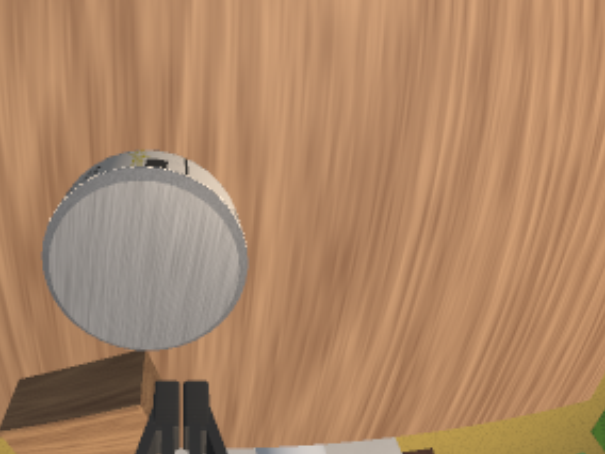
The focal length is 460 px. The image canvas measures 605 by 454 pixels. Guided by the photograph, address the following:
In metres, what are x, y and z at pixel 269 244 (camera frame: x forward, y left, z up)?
(0.218, 0.016, -0.008)

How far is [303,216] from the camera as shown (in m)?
0.22

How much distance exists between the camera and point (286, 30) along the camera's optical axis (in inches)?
7.14

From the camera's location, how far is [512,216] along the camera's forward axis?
24.9cm

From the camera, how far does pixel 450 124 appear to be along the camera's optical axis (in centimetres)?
21.7

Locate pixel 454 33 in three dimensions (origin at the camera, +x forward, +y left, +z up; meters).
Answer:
(0.199, -0.077, 0.090)

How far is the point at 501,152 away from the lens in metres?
0.23

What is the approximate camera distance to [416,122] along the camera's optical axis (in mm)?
212

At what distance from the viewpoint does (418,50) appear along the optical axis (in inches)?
7.81

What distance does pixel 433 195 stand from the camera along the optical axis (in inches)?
9.04

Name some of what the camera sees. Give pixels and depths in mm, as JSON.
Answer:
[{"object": "can", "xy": [145, 252], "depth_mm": 167}, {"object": "block", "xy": [82, 416], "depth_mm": 182}]
